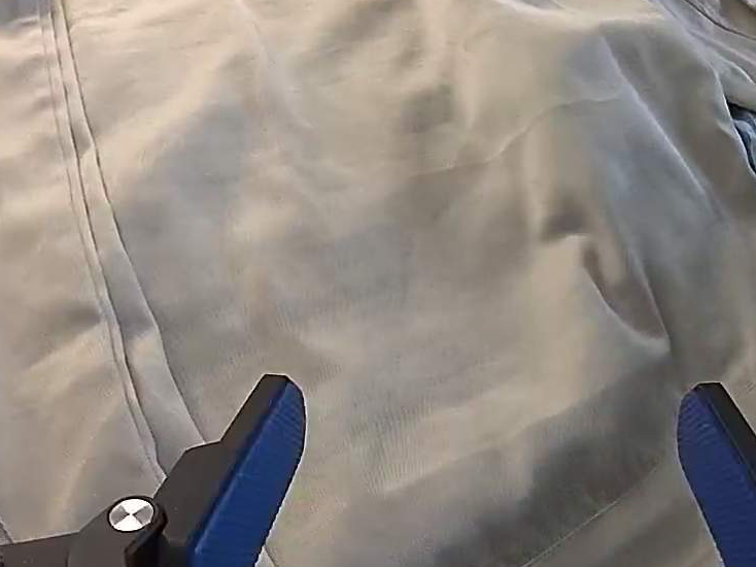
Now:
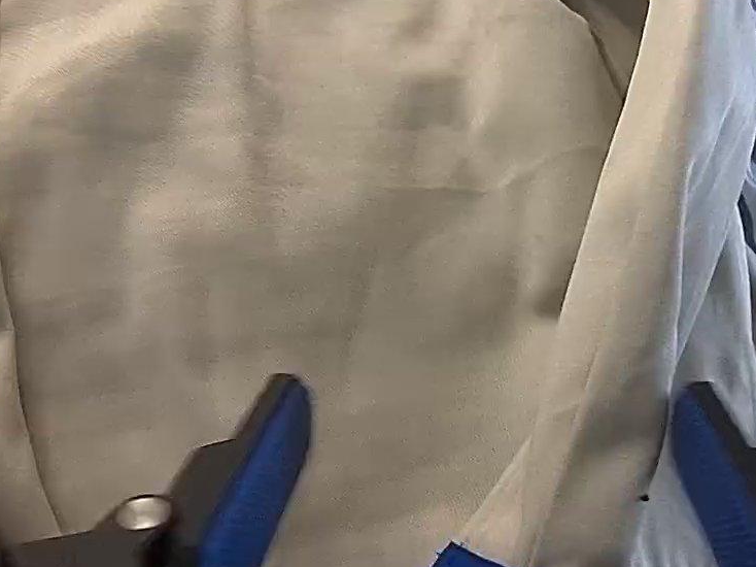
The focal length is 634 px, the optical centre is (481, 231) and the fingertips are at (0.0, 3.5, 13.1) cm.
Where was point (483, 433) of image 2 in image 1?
[522, 331]
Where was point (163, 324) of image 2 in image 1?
[266, 301]
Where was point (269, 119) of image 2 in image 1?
[310, 148]
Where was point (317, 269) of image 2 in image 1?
[371, 242]
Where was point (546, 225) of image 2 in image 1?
[540, 170]
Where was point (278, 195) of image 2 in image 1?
[330, 197]
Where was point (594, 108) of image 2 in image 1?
[561, 74]
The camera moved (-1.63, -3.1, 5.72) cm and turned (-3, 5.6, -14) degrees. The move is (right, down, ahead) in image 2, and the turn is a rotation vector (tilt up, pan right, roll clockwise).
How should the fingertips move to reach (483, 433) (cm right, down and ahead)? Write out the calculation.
In image 1: (522, 331)
Lens distortion: small
Without the rotation = (522, 331) rotated by (3, -5.6, 14) degrees = (439, 297)
Parallax in y = 297 - 433 = -136 px
Pixels from centre = 297 - 231 = 66 px
Depth = (focal length · move down - pixels from centre · move ahead) / parallax = (634 · (-3.1) - 66 · 5.72) / (-136) = (-1965.4 - 377.52) / (-136) = -2342.92 / (-136) = 17.2 cm
Right of the camera ≈ 0.1 cm
Down from the camera ≈ 5.7 cm
Offset = (right, down, depth) - fingertips = (0.1, 5.7, 17.2) - (0.0, 3.5, 13.1) = (0.1, 2.2, 4.1) cm
Would the fingertips close on that exact spot? no
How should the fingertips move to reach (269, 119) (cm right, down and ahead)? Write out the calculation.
In image 1: (310, 148)
Lens distortion: small
Without the rotation = (310, 148) rotated by (3, -5.6, 14) degrees = (271, 63)
Parallax in y = 63 - 119 = -56 px
Pixels from centre = 63 - 231 = -168 px
Depth = (focal length · move down - pixels from centre · move ahead) / parallax = (634 · (-3.1) - (-168) · 5.72) / (-56) = (-1965.4 - (-960.96)) / (-56) = -1004.44 / (-56) = 17.9 cm
Right of the camera ≈ -6.4 cm
Down from the camera ≈ -3.3 cm
Offset = (right, down, depth) - fingertips = (-6.4, -3.3, 17.9) - (0.0, 3.5, 13.1) = (-6.4, -6.8, 4.8) cm
Would the fingertips close on that exact spot? no
